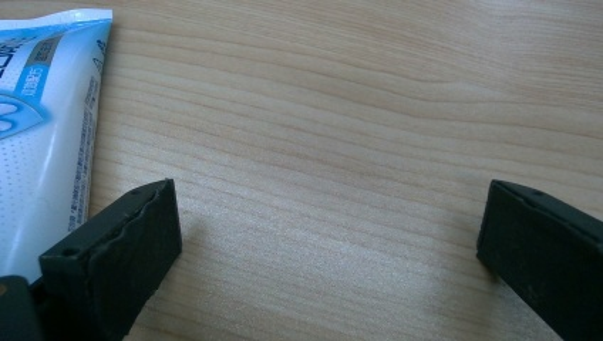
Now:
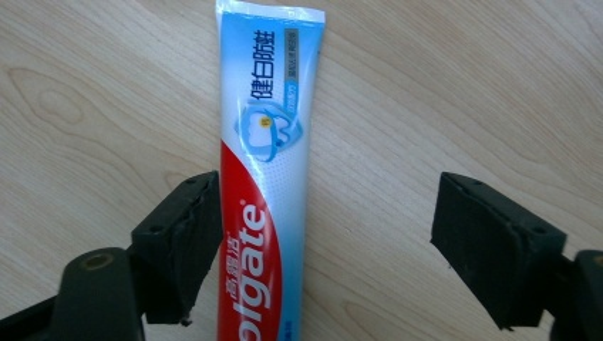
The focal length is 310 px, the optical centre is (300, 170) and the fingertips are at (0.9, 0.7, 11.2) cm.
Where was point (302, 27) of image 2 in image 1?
[79, 26]
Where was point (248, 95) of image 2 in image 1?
out of view
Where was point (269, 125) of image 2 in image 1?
out of view
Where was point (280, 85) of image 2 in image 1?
[16, 71]
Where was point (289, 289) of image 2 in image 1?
out of view
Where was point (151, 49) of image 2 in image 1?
out of view
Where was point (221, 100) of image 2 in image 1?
out of view
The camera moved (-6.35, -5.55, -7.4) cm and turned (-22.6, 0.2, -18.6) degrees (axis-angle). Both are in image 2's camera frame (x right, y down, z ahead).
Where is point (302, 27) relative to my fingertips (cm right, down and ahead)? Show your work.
Match in image 1: (79, 26)
Lens distortion: small
With the camera's turn undone = (79, 26) rotated by (22.6, -0.2, 18.6) degrees = (91, -274)
Shift in y = -274 - 27 = -301 px
Pixels from centre = -274 - 170 = -444 px
Depth = (focal length * move down - pixels from centre * move ahead) / shift = (310 * (-5.55) - (-444) * (-7.4)) / (-301) = (-1720.5 - 3285.6) / (-301) = -5006.1 / (-301) = 16.6 cm
Right of the camera = (x - centre x) * depth / focal length = (302 - 300) * 16.6 / 310 = 0.1 cm
Down from the camera = (y - centre y) * depth / focal length = (27 - 170) * 16.6 / 310 = -7.7 cm
From the fingertips = (right, down, depth) - fingertips = (0.1, -7.7, 16.6) - (0.9, 0.7, 11.2) = (-0.8, -8.4, 5.4) cm
Between the fingers? no
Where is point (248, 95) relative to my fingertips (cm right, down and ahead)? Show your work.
Match in image 1: out of view, so can't triangulate
Depth by eye ~ 14.6 cm
Right of the camera = (x - centre x) * depth / focal length = (248 - 300) * 14.6 / 310 = -2.4 cm
Down from the camera = (y - centre y) * depth / focal length = (95 - 170) * 14.6 / 310 = -3.5 cm
From the fingertips = (right, down, depth) - fingertips = (-2.4, -3.5, 14.6) - (0.9, 0.7, 11.2) = (-3.3, -4.2, 3.4) cm
Between the fingers? no
